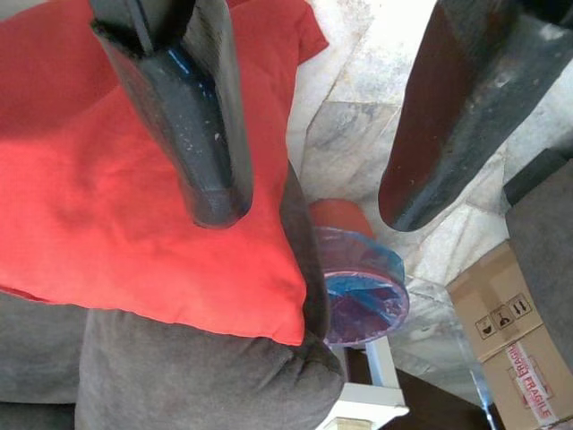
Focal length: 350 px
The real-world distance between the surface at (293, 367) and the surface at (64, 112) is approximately 280 millimeters.
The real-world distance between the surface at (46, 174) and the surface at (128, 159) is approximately 52 millimeters.
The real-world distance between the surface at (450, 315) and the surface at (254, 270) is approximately 1138 millimeters.
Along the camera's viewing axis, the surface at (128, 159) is 255 millimeters out.
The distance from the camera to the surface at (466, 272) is 1027 millimeters.
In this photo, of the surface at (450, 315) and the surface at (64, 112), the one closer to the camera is the surface at (64, 112).
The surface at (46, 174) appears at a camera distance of 232 millimeters.
